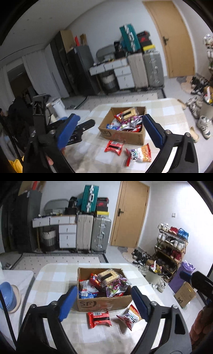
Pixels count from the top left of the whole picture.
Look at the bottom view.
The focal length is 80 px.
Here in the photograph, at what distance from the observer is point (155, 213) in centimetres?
191.4

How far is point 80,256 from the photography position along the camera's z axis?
1.718 metres

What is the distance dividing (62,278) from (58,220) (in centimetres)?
160.3

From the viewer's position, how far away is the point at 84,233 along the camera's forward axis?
5.485ft

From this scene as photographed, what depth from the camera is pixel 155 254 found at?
180.5 cm

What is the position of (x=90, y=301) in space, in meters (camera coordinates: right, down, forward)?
(-0.048, 0.112, 0.234)

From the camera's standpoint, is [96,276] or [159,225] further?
[159,225]

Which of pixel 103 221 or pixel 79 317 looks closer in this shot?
pixel 79 317

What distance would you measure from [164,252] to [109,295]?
1.822 metres

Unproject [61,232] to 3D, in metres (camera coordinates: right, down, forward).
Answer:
(-0.985, -0.741, 1.507)

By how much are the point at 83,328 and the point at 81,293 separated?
0.455ft

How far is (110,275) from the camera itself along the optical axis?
316 mm

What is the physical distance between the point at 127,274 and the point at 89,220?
4.994ft

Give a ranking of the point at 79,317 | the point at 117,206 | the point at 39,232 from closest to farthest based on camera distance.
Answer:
1. the point at 79,317
2. the point at 39,232
3. the point at 117,206

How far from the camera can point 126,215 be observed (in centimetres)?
219.1

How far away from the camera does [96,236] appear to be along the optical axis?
176.6cm

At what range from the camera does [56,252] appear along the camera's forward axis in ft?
5.634
